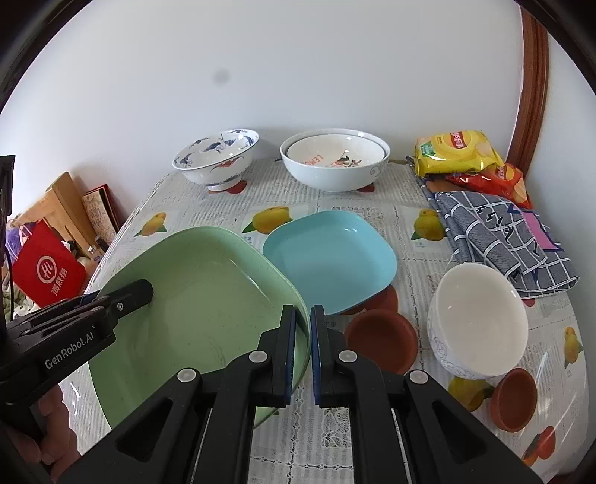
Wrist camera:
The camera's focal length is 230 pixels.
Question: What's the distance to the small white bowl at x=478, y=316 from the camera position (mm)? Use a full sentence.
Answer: The range from the camera to the small white bowl at x=478, y=316 is 198 millimetres.

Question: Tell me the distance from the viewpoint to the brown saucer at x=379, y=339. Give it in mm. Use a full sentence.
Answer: The distance from the camera to the brown saucer at x=379, y=339 is 204 millimetres.

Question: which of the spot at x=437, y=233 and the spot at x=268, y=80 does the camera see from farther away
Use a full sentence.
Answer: Depth comparison of the spot at x=437, y=233 and the spot at x=268, y=80: the farther is the spot at x=268, y=80.

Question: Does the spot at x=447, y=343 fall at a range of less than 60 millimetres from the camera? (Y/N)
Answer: N

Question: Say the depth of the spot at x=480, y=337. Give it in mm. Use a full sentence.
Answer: As far as I can tell, the spot at x=480, y=337 is 193 millimetres from the camera.

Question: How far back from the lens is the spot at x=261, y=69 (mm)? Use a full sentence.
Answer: Measured from the camera, the spot at x=261, y=69 is 364 millimetres away.

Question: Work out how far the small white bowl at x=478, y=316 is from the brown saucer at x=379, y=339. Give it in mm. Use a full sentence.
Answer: A straight line from the small white bowl at x=478, y=316 to the brown saucer at x=379, y=339 would be 127 millimetres long.

